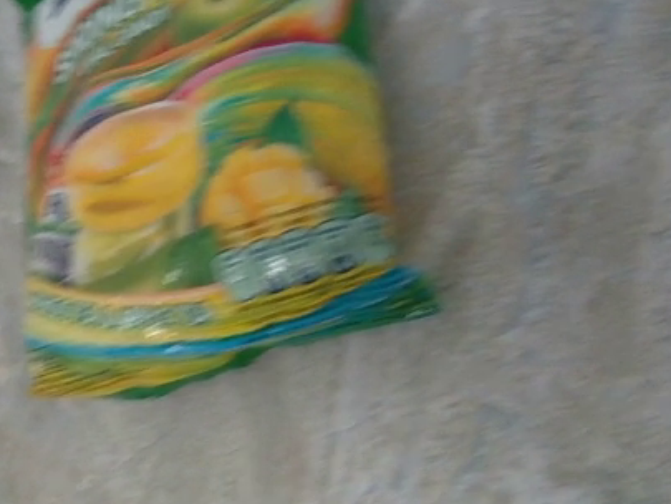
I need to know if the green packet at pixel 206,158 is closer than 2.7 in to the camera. No
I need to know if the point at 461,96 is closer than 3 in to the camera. No
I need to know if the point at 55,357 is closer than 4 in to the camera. No
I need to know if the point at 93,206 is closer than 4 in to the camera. No
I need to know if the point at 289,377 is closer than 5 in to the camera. No
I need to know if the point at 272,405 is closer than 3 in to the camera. No
